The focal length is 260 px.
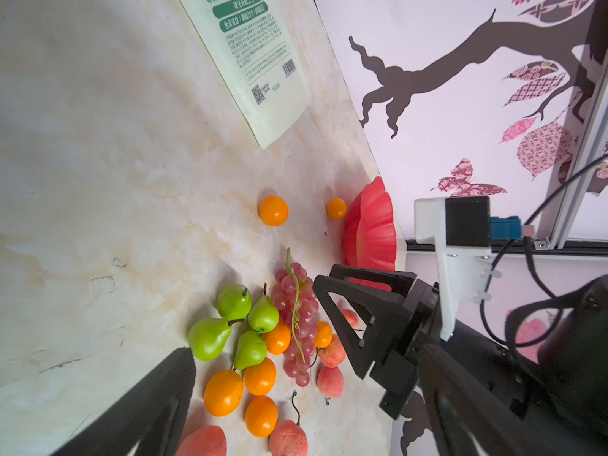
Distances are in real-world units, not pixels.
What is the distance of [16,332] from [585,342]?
301mm

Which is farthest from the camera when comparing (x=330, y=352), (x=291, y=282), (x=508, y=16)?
(x=508, y=16)

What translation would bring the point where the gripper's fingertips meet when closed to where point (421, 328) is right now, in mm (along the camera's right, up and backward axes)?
(77, -14, -72)

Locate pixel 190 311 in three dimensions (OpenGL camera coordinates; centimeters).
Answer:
(-9.7, -6.6, -22.0)

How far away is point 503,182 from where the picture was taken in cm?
68.1

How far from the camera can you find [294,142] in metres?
0.354

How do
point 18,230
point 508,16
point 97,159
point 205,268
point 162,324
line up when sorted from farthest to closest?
point 508,16 → point 205,268 → point 162,324 → point 97,159 → point 18,230

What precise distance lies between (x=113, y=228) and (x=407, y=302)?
211 mm

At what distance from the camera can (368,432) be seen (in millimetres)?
568

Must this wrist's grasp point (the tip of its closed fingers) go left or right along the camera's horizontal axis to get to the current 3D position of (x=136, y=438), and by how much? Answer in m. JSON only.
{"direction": "left", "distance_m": 0.043}

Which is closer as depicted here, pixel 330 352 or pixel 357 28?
pixel 330 352

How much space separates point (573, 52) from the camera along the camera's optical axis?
16.41 inches

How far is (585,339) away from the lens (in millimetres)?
137

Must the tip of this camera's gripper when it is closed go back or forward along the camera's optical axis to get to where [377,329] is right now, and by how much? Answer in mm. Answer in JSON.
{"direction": "forward", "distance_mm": 95}

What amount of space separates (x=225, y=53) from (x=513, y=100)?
57.2 centimetres

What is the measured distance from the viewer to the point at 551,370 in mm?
151

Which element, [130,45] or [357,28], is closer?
[130,45]

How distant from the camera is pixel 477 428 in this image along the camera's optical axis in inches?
2.62

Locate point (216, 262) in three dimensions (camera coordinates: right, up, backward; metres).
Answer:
(-0.083, -0.030, -0.242)

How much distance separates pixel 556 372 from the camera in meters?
0.148

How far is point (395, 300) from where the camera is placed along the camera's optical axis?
0.187m

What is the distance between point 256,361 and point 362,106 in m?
0.548

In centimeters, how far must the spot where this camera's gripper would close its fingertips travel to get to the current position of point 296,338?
21.9

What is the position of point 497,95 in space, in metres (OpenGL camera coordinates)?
(0.392, 0.252, -0.505)

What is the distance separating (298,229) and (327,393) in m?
0.225

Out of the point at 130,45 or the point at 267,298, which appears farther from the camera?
the point at 267,298

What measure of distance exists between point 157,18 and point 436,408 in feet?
0.945
